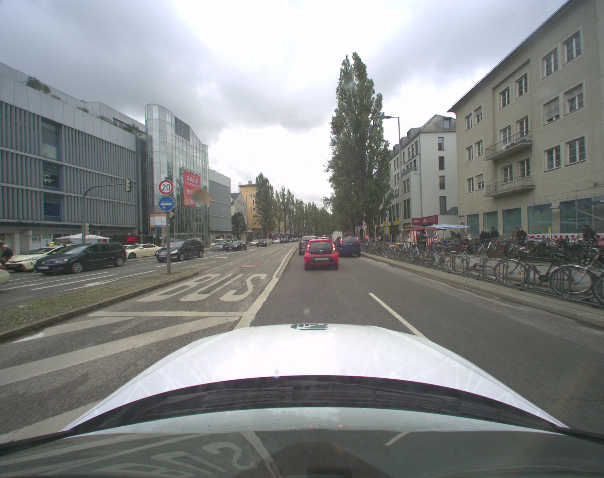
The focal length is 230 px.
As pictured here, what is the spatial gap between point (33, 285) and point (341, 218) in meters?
54.5

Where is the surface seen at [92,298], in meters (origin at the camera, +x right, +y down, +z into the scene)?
(-5.18, 1.46, 5.47)

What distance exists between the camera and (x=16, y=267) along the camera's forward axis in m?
7.73

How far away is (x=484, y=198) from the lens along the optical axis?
1023 inches

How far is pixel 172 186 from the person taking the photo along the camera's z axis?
9.11 meters

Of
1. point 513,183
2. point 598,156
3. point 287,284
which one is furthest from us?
point 513,183

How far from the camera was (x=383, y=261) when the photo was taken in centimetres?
1356

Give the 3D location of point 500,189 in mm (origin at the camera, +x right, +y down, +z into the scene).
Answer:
(20766, -5055, 24102)

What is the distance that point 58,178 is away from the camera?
3044cm

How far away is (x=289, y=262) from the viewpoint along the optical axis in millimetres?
13983

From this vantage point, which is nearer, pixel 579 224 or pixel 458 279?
pixel 458 279

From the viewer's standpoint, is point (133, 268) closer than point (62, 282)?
No

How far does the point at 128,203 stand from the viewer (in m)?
38.8

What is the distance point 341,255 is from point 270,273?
8077mm

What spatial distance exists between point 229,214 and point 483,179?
61.5m

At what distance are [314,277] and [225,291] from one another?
3427 millimetres

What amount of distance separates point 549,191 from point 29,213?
5492 centimetres

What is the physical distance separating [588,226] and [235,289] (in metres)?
21.9

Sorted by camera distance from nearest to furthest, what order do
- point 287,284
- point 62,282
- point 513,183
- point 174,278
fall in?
1. point 287,284
2. point 174,278
3. point 62,282
4. point 513,183

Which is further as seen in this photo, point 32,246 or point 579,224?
point 32,246

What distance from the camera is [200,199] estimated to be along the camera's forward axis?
159ft

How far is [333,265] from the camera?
1068 centimetres

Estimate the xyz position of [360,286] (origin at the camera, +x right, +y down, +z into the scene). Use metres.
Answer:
(1.68, 1.48, 6.96)
